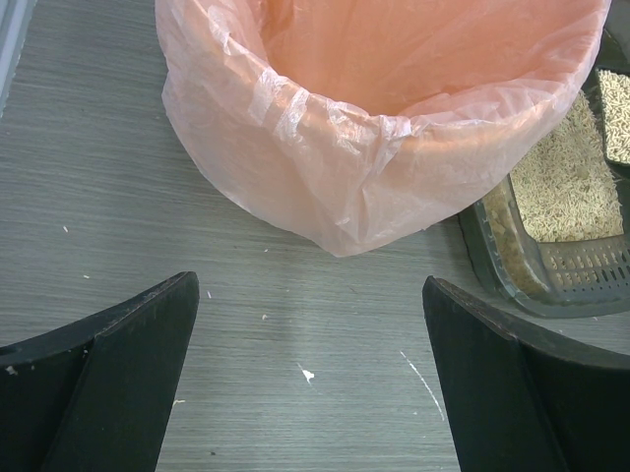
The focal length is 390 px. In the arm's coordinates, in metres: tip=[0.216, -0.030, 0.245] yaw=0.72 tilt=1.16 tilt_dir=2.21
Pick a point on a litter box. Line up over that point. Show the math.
Litter box: at (576, 279)
Going straight down, the gripper lands at: (267, 317)
Offset right in the picture ~ 0.277 m
Offset up in the picture ~ 0.032 m
Picture right, in the arm's axes = (cos(yaw), sin(yaw)) = (cos(0.72), sin(0.72)) = (0.752, 0.659)
Picture up, in the arm's axes = (-sin(yaw), cos(yaw)) = (-0.659, 0.752)
Move = offset right * picture right + offset up * picture up = 0.277 * (0.752, 0.659) + 0.032 * (-0.659, 0.752) = (0.187, 0.207) m
Goal = tip + move = (0.216, -0.030) + (0.187, 0.207) = (0.403, 0.177) m
Distance to move = sqrt(0.187**2 + 0.207**2) = 0.279 m
Already lined up (within 0.02 m)? 0.279 >= 0.02, so no
